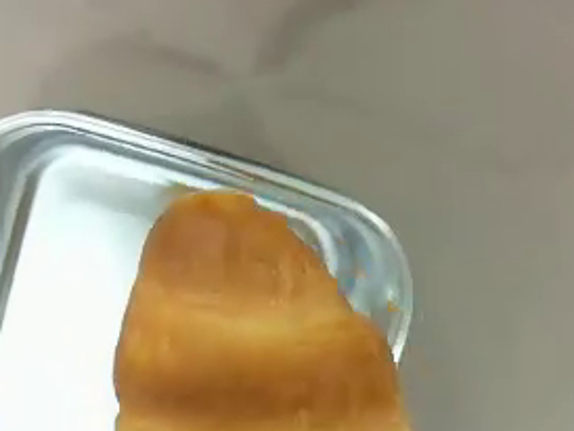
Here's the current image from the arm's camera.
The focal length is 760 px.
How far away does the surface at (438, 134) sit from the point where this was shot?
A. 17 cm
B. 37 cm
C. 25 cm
C
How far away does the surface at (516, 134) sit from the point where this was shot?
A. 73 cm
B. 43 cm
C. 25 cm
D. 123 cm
C
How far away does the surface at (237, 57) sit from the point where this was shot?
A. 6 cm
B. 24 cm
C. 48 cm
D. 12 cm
B
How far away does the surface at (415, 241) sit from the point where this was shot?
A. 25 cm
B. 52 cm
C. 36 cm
A
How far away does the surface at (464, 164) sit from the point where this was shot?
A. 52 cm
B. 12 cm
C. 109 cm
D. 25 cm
D
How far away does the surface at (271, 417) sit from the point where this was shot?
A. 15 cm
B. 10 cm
B
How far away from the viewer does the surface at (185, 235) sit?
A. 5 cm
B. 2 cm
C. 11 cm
C
